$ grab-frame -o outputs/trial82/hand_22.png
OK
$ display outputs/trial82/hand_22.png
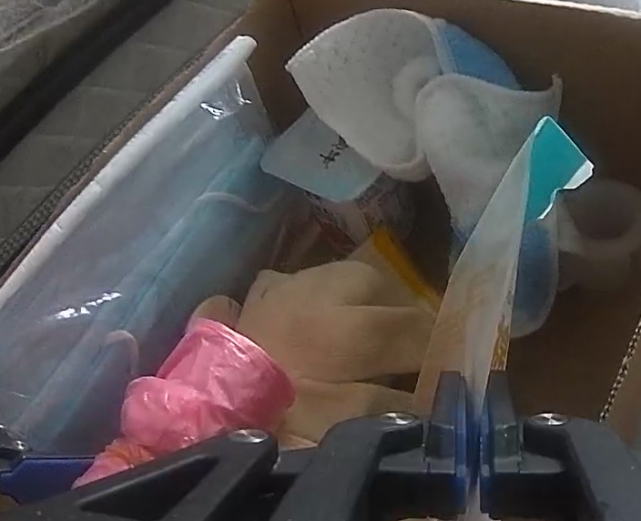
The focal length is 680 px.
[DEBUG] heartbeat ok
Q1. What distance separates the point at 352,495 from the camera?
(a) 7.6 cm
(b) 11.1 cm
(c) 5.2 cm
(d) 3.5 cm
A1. a

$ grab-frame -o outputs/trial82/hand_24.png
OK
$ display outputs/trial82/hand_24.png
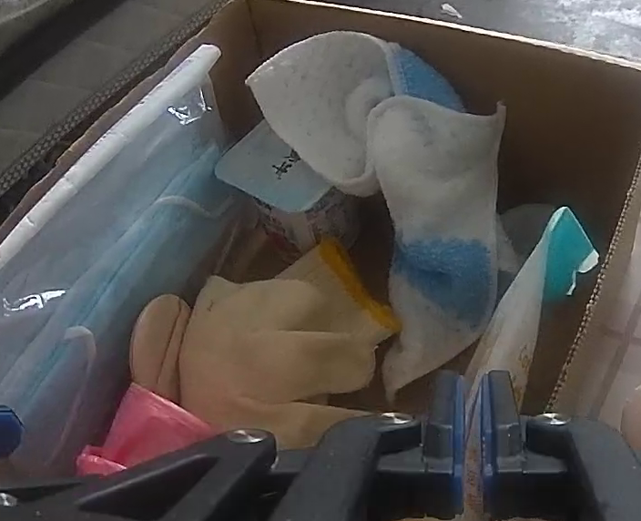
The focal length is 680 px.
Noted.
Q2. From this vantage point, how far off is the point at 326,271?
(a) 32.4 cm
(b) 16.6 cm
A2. a

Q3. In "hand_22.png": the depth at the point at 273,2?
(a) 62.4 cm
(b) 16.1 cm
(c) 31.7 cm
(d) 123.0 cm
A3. c

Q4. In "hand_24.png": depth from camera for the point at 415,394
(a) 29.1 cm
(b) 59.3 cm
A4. a

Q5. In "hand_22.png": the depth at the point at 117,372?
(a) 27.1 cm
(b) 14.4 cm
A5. a

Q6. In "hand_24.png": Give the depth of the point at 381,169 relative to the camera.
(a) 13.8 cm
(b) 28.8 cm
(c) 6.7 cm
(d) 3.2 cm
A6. b

